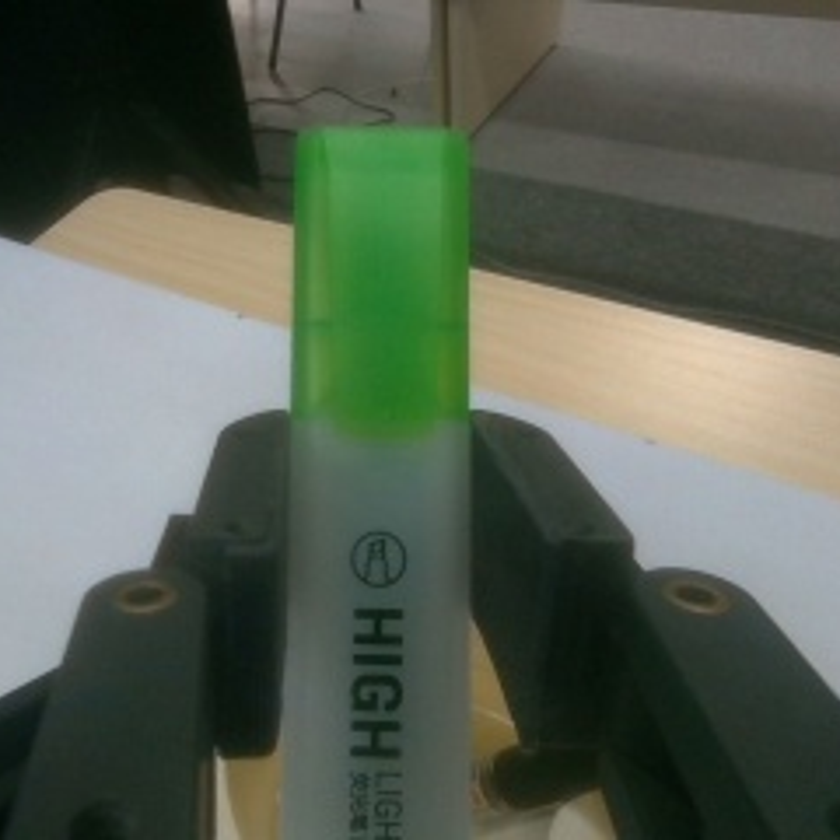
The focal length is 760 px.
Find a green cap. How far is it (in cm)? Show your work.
Position in the image: (379, 379)
Opposite edges: (379, 131), (379, 435)
Span in the image = 435 - 131 = 304 px
Real span ≈ 3.5 cm
Distance = focal length × real span / span in the image = 760 × 3.5 / 304 = 8.8 cm
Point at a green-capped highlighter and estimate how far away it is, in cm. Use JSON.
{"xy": [376, 729], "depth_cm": 8.1}
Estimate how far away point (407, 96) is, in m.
1.926
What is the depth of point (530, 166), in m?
1.657
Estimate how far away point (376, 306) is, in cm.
8.3
